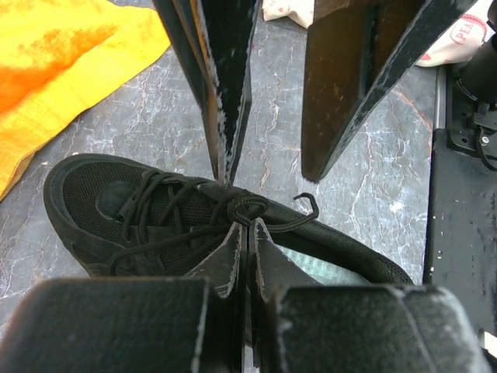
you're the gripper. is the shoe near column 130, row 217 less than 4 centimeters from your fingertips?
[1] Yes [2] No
2
